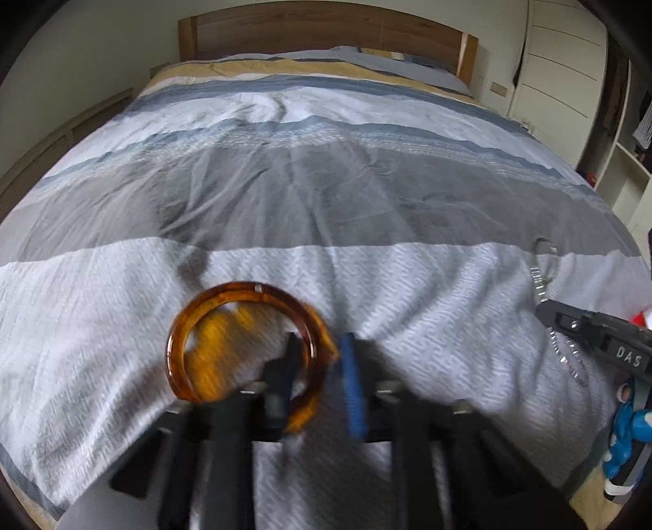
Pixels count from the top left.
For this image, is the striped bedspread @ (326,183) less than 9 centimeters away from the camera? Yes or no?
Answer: no
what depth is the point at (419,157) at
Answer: roughly 24.7 centimeters
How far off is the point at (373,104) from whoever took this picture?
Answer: roughly 42.1 centimeters
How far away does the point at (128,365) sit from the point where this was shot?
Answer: roughly 8.6 centimeters
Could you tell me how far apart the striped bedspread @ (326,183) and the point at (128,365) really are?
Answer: roughly 18.1 centimeters
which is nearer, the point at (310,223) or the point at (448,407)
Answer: the point at (448,407)
